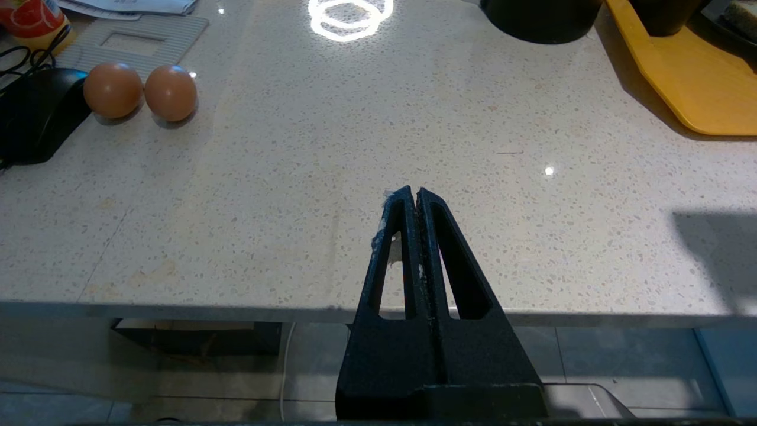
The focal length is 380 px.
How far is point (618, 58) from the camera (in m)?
0.437
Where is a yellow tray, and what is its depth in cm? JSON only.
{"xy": [702, 78], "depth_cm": 41.6}
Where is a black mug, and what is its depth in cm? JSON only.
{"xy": [542, 21], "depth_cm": 42.9}
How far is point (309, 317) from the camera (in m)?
0.291
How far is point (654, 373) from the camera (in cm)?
104.8
